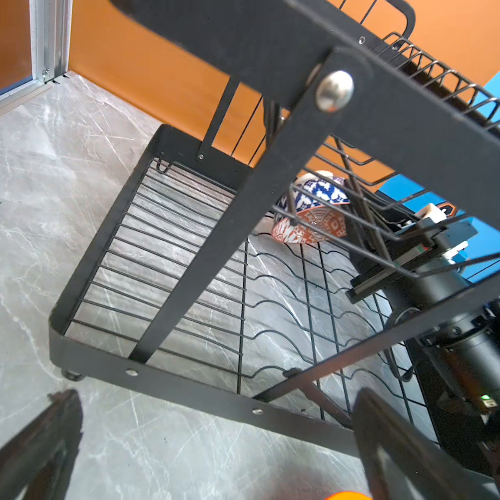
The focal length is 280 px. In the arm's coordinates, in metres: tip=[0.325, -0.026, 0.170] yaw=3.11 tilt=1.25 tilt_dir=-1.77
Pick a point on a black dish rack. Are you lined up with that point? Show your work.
Black dish rack: at (200, 339)
Going straight down, the gripper lands at: (118, 469)
Offset right in the image ≈ 0.058 m
Offset up in the image ≈ 0.100 m
Image right, in the arm's axes = (cos(yaw), sin(yaw)) = (cos(3.11), sin(3.11)) = (-1.000, 0.032)
Image up, in the arm's axes = (-sin(yaw), cos(yaw)) = (-0.032, -1.000)
Move = offset right × image right + offset up × image up = 0.058 × (-1.000, 0.032) + 0.100 × (-0.032, -1.000) = (-0.061, -0.098) m
New position = tip + move = (0.325, -0.026) + (-0.061, -0.098) = (0.264, -0.124) m
Distance to move = √((-0.061)² + (-0.098)²) = 0.115 m
Lined up (within 0.02 m)? 0.115 ≥ 0.02, so no
